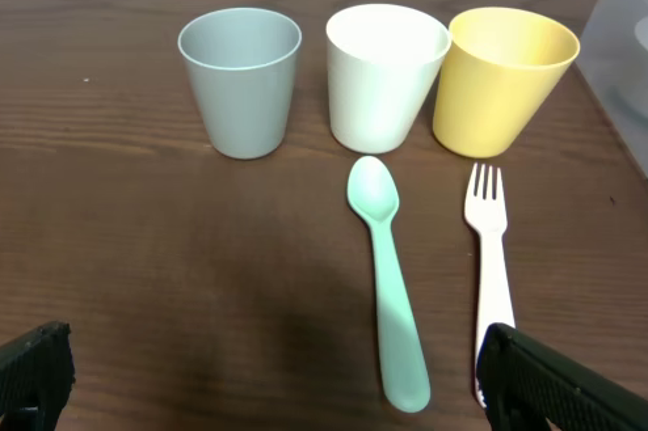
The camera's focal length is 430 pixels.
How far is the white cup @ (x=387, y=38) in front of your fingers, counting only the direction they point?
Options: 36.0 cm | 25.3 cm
25.3 cm
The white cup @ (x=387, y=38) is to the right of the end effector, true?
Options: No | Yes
Yes
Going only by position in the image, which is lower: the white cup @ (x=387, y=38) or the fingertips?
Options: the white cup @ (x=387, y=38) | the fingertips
the fingertips
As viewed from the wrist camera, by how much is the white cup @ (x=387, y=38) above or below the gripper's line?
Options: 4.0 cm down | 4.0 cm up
4.0 cm up
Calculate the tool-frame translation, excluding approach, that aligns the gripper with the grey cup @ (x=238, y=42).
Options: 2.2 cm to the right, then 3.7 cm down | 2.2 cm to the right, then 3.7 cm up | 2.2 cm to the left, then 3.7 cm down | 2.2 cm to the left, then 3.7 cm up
2.2 cm to the left, then 3.7 cm up
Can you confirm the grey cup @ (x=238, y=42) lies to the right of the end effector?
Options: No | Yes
No
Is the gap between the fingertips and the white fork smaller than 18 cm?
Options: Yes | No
No
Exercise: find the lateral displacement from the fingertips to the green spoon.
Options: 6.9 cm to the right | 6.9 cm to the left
6.9 cm to the right
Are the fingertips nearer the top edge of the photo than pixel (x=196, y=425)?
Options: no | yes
yes
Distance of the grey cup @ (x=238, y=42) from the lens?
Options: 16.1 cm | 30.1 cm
30.1 cm
